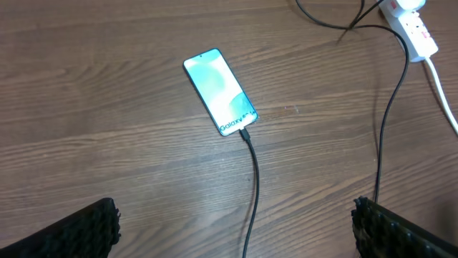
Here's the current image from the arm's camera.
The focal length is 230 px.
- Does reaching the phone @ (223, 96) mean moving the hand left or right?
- Should be left.
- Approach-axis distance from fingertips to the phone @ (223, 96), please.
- Something like 13 inches.
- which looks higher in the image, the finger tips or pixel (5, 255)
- The finger tips are higher in the image.
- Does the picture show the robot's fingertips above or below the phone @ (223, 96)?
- The robot's fingertips appear below the phone @ (223, 96) in the picture.
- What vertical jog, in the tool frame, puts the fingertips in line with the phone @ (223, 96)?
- It's 2 inches down.
